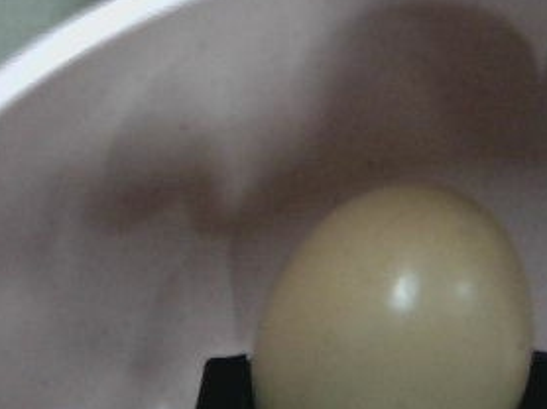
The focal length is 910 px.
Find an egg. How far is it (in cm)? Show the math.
Position in the image: (394, 337)
Opposite edges: (266, 309), (516, 405)
Size in the image = √((516 - 266)² + (405 - 309)²) = 268 px
Actual size ≈ 4.1 cm
Depth = focal length · actual size / size in the image = 910 · 4.1 / 268 = 13.9 cm
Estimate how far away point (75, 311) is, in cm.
14.7
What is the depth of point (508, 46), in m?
0.138
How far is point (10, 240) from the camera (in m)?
0.129
